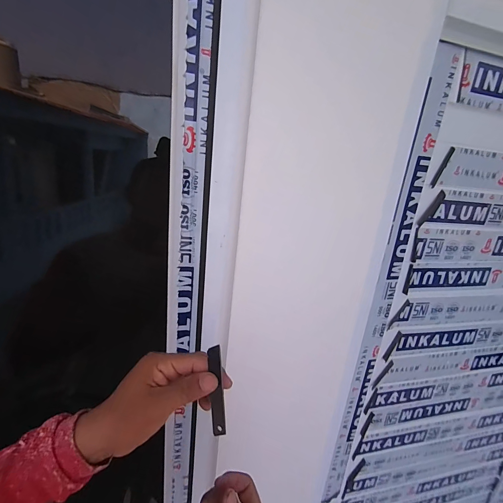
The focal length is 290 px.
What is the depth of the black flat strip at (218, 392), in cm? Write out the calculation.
Edge pixels: (213, 346), (219, 436)
Physical span ≈ 9.1 cm
Apparent span = √((219 − 213)² + (436 − 346)²) = 90 px
Depth = focal length × physical span ÷ apparent span = 290 × 9.1 ÷ 90 = 29.3 cm
